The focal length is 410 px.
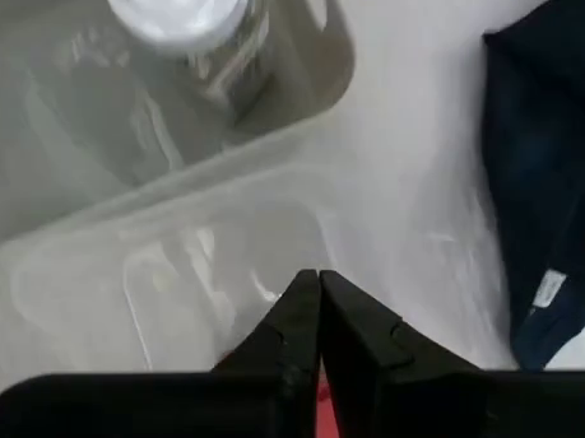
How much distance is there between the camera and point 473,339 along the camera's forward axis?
0.238 metres

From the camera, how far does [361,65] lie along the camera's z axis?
23.7cm

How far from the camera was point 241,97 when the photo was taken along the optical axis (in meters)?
0.199

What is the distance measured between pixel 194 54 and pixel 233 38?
0.016m

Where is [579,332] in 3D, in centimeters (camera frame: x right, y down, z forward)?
(16.0, 6.4, 23.3)

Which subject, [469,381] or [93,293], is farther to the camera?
[93,293]

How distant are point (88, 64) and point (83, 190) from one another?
0.073 meters

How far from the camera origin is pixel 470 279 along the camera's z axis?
238 millimetres

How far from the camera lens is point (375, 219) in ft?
0.778

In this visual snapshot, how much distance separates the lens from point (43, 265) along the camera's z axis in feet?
0.770

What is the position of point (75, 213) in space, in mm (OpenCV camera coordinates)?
(-125, -3, 233)

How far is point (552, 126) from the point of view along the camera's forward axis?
0.728 feet

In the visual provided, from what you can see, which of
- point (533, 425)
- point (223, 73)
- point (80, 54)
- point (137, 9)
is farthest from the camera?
point (80, 54)

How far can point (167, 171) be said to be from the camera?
0.234 metres

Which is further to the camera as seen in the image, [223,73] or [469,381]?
[223,73]

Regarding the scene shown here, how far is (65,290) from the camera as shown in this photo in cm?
23.5

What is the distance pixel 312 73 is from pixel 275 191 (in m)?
0.070

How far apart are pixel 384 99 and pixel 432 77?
3.1cm

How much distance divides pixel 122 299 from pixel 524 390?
0.234 m

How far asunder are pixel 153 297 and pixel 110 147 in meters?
0.090

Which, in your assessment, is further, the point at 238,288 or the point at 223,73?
the point at 238,288

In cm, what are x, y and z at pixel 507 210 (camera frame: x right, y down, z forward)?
(11.5, -0.4, 22.2)

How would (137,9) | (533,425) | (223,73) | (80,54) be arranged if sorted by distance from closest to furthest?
(533,425) → (137,9) → (223,73) → (80,54)
